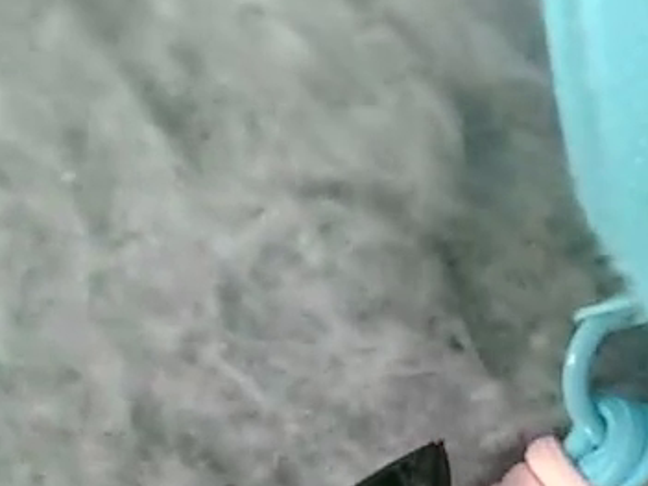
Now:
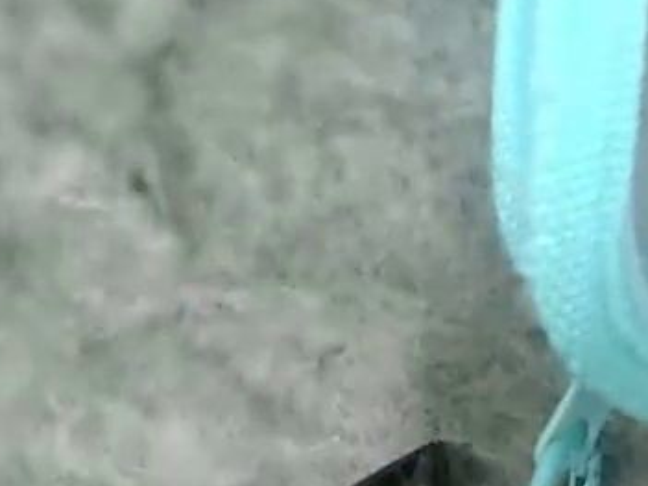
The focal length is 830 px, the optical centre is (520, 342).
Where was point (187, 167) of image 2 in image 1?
[473, 308]
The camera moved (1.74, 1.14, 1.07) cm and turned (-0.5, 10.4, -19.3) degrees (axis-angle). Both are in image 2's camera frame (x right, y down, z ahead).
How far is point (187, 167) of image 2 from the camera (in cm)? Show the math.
In image 1: (473, 308)
Lens distortion: small
Corrected for the turn = (473, 308) rotated by (0.5, -10.4, 19.3) degrees = (337, 260)
Shift in x = 337 − 187 = 150 px
Pixels from centre = 337 − 520 = -183 px
Depth = (focal length × move right − pixels from centre × move ahead) ÷ shift = (830 × 1.74 − (-183) × 1.07) ÷ 150 = (1444.2 − (-195.81)) ÷ 150 = 1640.01 ÷ 150 = 10.9 cm
